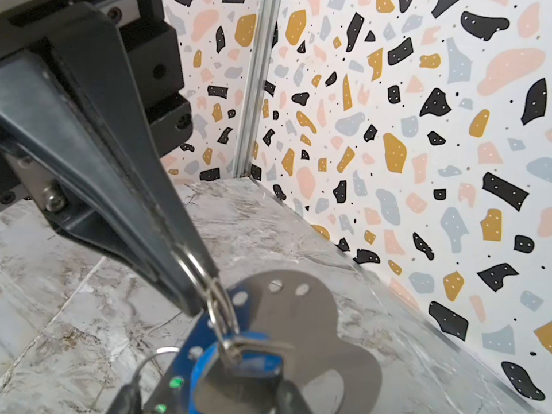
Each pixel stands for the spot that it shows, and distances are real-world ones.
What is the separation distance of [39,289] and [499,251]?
60.1 centimetres

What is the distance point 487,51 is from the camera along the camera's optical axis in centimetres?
54.2

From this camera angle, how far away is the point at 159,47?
139mm

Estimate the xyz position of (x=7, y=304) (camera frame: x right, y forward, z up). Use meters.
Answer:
(-0.331, 0.431, -0.113)

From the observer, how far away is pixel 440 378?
0.527 metres

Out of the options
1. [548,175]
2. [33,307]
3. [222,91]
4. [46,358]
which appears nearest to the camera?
[46,358]

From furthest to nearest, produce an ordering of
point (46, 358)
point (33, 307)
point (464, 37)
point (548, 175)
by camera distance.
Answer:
point (464, 37) → point (548, 175) → point (33, 307) → point (46, 358)

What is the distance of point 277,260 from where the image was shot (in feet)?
2.147

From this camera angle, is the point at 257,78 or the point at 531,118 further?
the point at 257,78

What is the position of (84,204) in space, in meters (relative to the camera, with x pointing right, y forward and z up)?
(-0.067, 0.124, 0.001)

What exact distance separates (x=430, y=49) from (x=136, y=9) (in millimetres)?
555

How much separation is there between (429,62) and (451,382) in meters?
0.400

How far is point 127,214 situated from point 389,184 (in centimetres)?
62.2

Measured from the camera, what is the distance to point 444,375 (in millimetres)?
531

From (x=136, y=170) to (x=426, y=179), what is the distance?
58.8 centimetres

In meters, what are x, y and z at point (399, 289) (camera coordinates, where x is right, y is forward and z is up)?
(0.190, 0.685, -0.123)

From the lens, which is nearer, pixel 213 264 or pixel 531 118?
pixel 213 264

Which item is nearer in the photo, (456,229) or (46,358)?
(46,358)

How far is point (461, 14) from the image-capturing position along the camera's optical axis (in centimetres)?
55.8

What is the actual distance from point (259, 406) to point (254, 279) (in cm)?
2.7

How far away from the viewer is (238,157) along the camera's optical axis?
939 mm

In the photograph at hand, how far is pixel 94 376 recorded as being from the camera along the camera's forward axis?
39.0cm

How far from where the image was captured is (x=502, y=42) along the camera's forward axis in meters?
0.529
